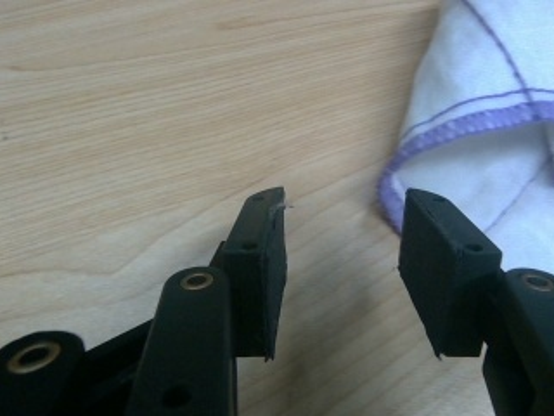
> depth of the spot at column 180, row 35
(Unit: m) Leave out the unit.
0.184
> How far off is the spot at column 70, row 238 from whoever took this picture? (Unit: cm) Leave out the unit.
13.0
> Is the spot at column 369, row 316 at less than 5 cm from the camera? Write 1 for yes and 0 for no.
0
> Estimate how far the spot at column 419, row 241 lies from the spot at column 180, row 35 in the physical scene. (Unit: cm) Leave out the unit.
15.5
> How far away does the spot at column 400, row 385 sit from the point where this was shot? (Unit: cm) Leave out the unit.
10.4
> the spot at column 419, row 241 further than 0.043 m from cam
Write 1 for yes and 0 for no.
1
